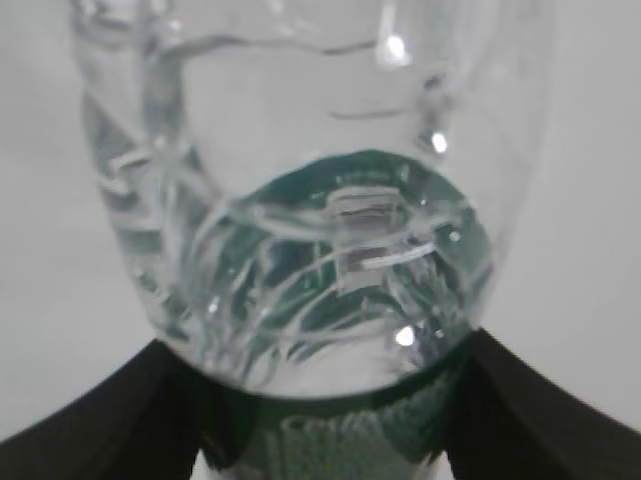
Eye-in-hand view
> The spot at <505, 381> is how far from the spot at <573, 372> in centimeters?
It's about 31.9 centimetres.
> Does the spot at <185, 387> sit beyond the 4 centimetres mark from the camera?
Yes
> Checking: how far is the spot at <583, 202> from my camera right now in centimeters?
The depth is 35.9 centimetres.
> What's the additional depth of the spot at <573, 372> compared with the spot at <503, 425> in centimeters?
Looks like 27.5 centimetres.
> When you look at this picture and think about how far things are from the camera, which would you say is nearer, the spot at <505, 381> or the spot at <624, 319>?
The spot at <505, 381>, it seems.
> dist the spot at <185, 387> to the spot at <583, 202> in centimeters?
approx 34.2 centimetres
